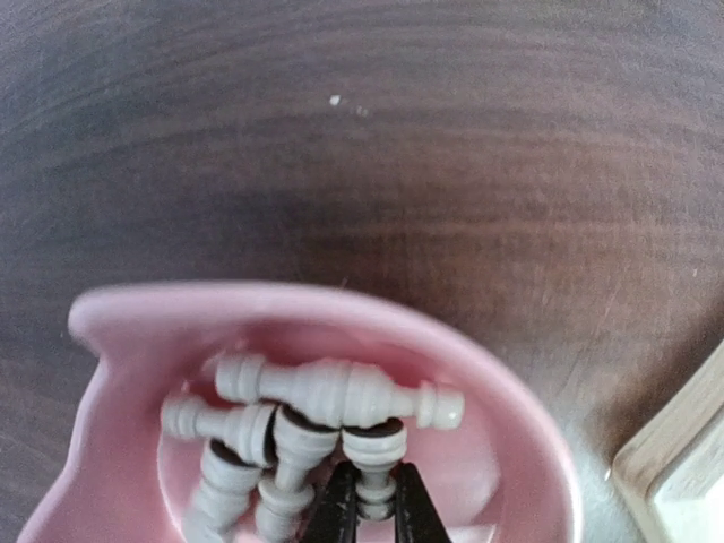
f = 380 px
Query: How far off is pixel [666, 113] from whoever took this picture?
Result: 0.103 m
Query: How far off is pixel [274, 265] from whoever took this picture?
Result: 0.107 m
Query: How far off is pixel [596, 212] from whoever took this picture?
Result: 0.104 m
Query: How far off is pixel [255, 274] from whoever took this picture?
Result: 0.108 m
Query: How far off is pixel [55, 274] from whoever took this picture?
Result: 0.111 m
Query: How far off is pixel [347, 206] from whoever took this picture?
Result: 0.107 m
